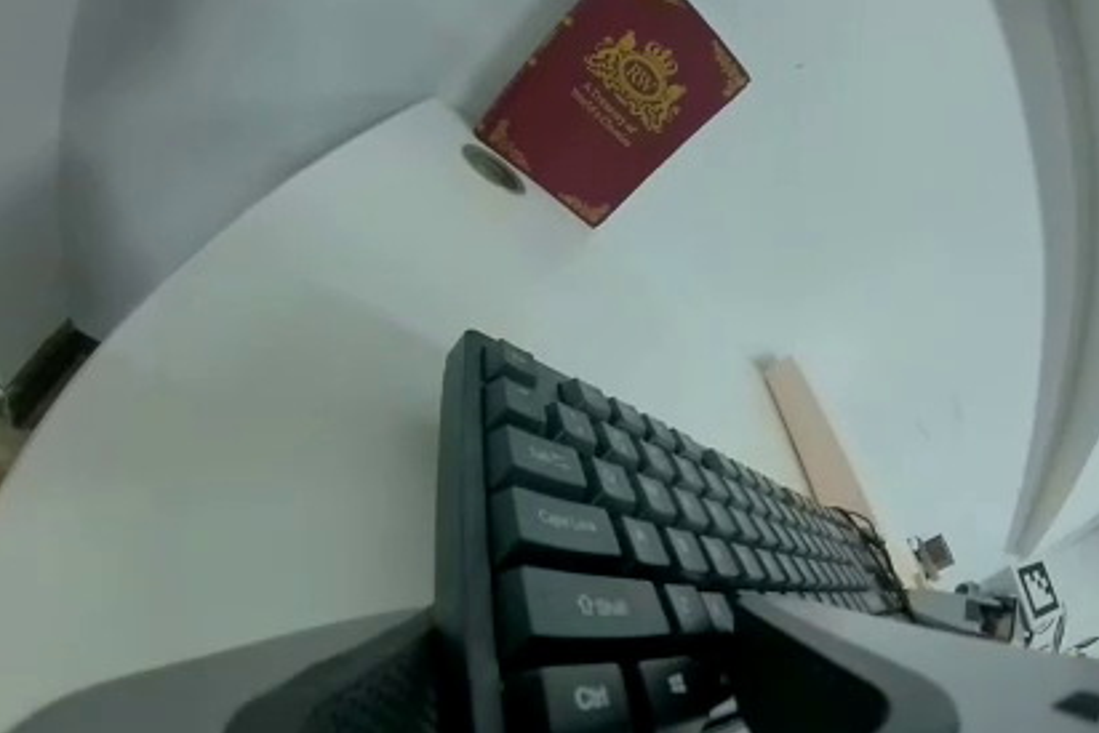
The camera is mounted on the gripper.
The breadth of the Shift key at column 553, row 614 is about 1.9 cm.
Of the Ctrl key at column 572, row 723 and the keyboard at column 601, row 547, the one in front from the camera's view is the Ctrl key.
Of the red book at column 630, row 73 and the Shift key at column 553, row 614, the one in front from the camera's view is the Shift key.
